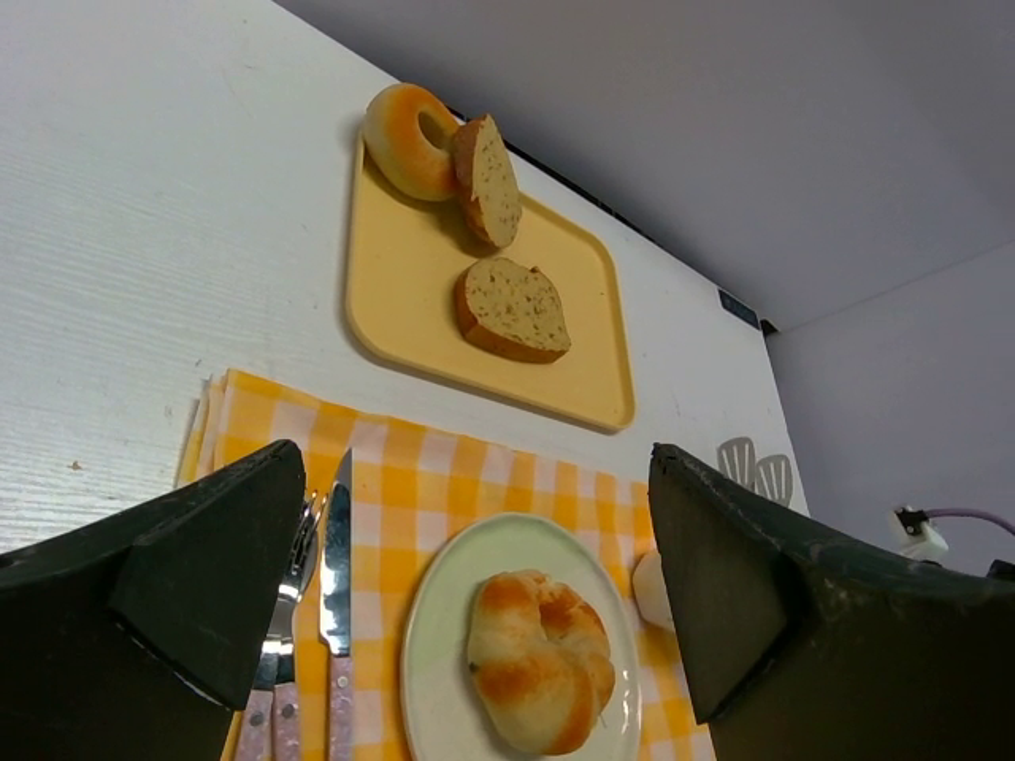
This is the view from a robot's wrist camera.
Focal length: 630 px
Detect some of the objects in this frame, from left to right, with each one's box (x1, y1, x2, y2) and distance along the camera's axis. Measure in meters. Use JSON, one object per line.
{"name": "yellow checkered cloth", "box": [179, 369, 714, 761], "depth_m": 0.408}
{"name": "knife", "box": [320, 450, 354, 761], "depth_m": 0.351}
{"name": "yellow tray", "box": [346, 141, 636, 431], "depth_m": 0.479}
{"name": "bagel", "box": [363, 84, 458, 201], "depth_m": 0.463}
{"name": "white plate", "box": [401, 514, 641, 761], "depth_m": 0.358}
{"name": "bread slice", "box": [450, 114, 522, 249], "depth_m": 0.500}
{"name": "bread slice", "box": [454, 257, 571, 363], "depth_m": 0.498}
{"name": "bagel", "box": [466, 571, 615, 755], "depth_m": 0.358}

